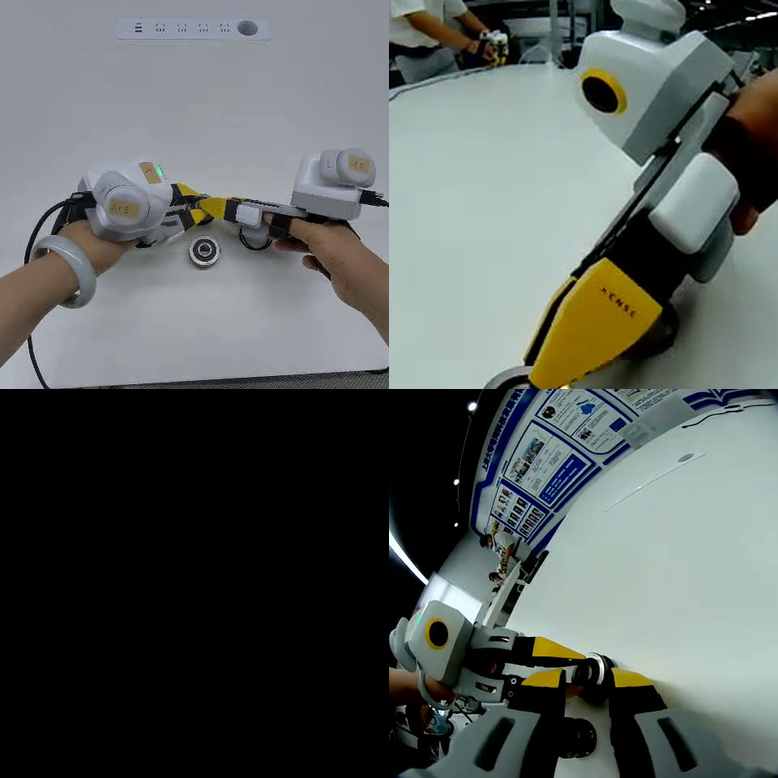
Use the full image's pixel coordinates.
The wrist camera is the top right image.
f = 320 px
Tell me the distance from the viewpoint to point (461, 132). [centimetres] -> ~48.0 centimetres
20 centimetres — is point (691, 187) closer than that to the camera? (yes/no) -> yes
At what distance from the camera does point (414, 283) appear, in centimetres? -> ~18.5 centimetres
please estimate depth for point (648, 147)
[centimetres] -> ~17.4 centimetres
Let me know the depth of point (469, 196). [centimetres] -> ~29.4 centimetres
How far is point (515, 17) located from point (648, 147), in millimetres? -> ~2669 millimetres
